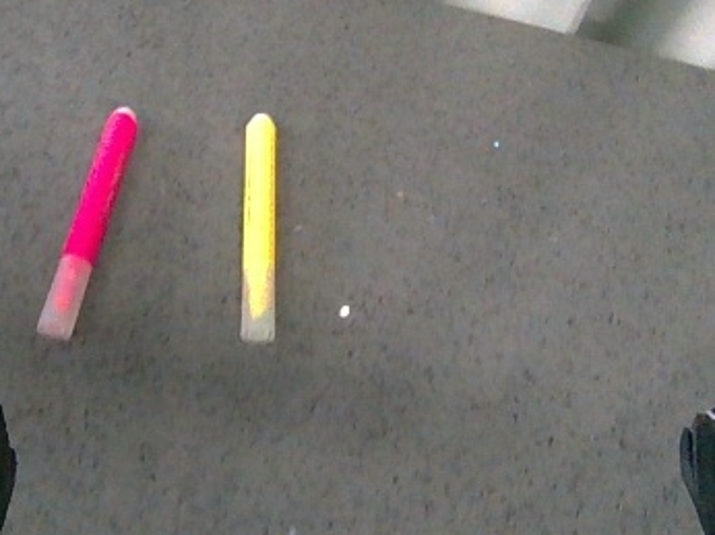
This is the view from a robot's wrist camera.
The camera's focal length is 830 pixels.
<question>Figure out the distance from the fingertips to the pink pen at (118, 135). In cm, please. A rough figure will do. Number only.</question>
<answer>34</answer>
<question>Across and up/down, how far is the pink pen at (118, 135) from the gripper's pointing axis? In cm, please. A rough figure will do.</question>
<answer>left 9, down 9</answer>
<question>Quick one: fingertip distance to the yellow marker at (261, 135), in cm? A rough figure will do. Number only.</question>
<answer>34</answer>
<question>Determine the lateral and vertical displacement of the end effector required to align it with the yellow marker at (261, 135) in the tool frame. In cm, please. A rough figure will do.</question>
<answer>left 1, down 10</answer>
